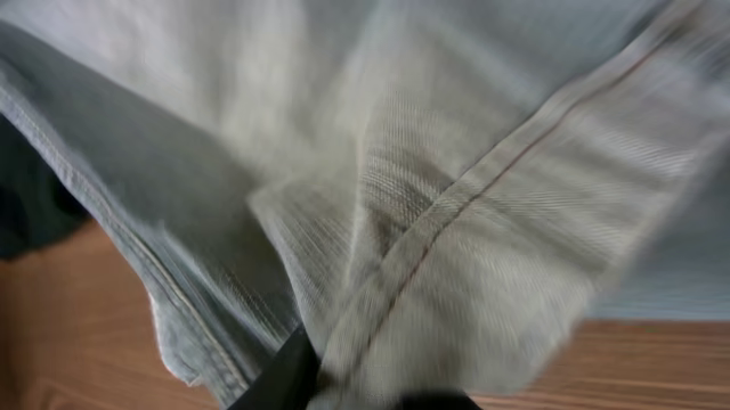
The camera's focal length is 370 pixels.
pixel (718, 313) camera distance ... 14.9 cm
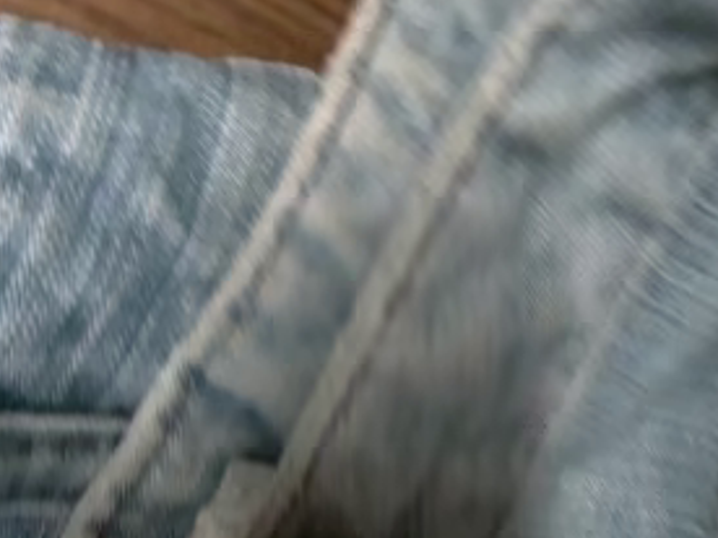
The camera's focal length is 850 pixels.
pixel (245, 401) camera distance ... 10.1 cm
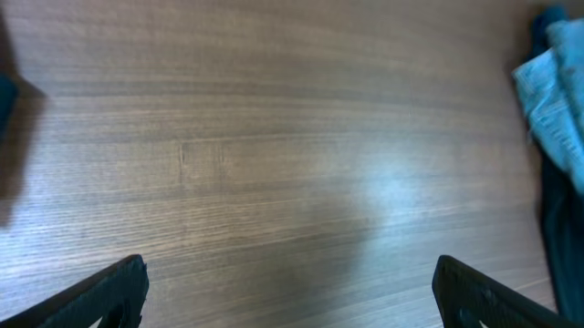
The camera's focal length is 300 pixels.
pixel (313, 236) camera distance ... 31.1 cm
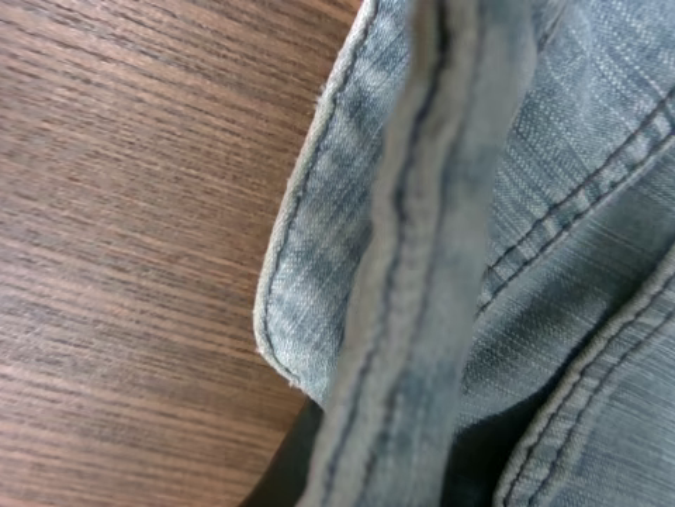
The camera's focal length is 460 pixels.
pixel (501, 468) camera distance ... 10.6 cm
